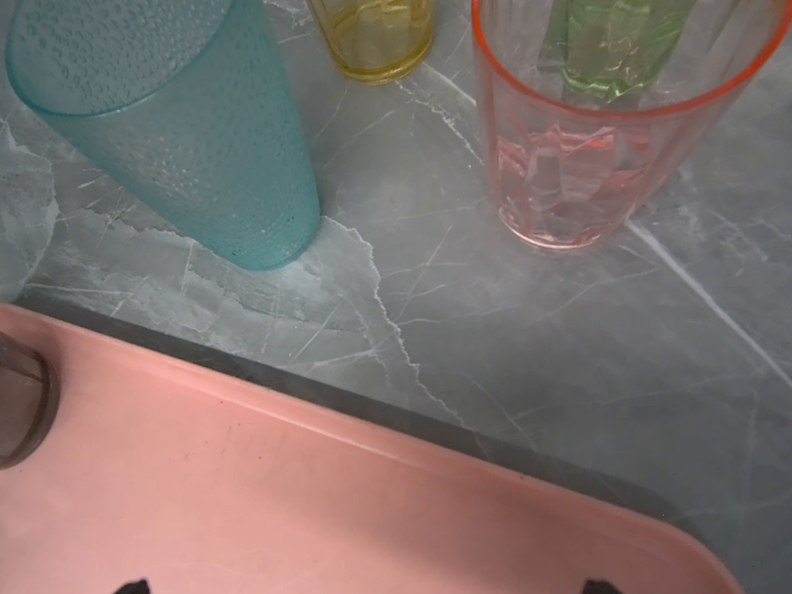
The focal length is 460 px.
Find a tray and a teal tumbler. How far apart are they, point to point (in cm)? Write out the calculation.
Tray: at (365, 572), depth ≈ 18.3 cm
Teal tumbler: at (156, 29), depth ≈ 17.2 cm
Offset in the image plane ≈ 21.0 cm
Depth offset = 18.3 - 17.2 = 1.1 cm
Total distance = √(offset in the image plane² + depth offset²) = √(21.0² + 1.1²) = 21.0 cm
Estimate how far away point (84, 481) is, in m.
0.220
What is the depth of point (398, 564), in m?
0.181
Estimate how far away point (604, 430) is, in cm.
18.3
